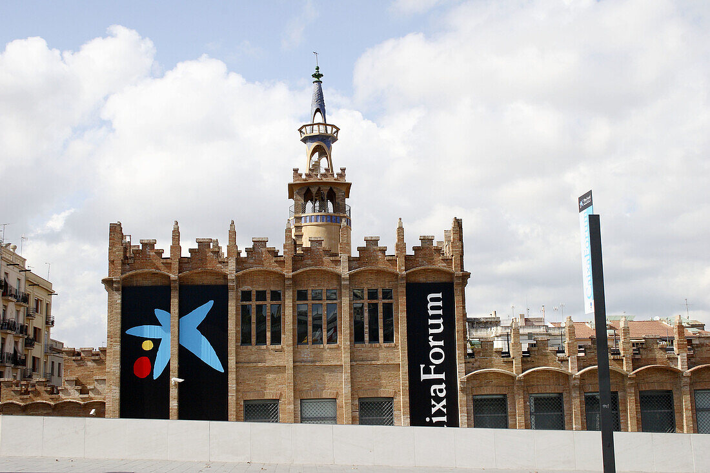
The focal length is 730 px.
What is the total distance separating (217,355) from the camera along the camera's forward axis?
33.3m

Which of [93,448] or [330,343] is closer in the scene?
[93,448]

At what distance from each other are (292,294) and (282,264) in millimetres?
1501

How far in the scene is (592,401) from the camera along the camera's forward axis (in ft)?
113

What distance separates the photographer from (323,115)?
48781 millimetres

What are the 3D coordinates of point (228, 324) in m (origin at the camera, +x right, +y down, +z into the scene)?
(-5.83, 4.06, 33.47)

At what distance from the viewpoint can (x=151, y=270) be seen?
33.5m

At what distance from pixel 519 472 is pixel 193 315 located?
16.3 metres

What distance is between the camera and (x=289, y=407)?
3288cm

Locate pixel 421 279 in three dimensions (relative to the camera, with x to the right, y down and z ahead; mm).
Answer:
(3134, 1998, 34156)

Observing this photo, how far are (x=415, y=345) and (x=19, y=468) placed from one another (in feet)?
58.0

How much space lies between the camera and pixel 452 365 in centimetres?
3353

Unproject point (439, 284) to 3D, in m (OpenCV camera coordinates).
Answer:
(3.97, 2.24, 34.09)

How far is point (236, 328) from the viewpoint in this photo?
33.5 m

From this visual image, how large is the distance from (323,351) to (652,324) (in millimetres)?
49190

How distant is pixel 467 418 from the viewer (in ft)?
109

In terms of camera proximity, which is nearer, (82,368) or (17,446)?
(17,446)

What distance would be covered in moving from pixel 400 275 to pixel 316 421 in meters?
7.66

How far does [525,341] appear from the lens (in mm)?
67938

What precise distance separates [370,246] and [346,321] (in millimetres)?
3720

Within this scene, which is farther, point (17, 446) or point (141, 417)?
point (141, 417)
